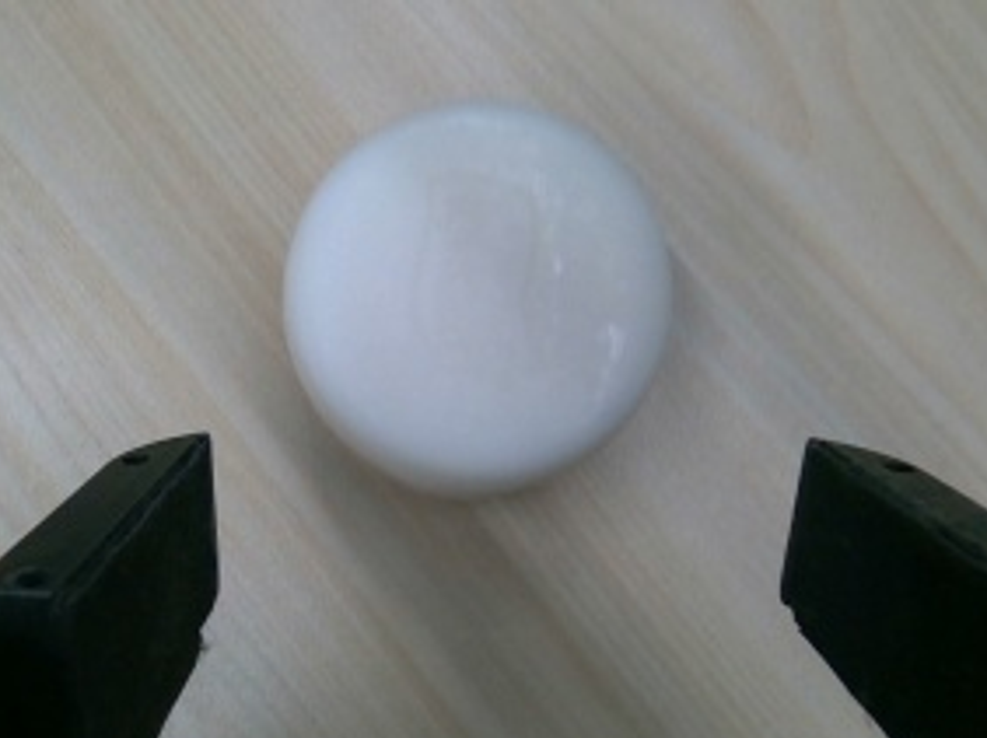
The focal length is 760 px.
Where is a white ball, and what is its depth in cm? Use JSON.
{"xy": [481, 285], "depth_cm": 11.9}
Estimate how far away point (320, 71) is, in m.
0.156
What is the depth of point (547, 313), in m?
0.118
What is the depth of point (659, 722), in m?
0.152
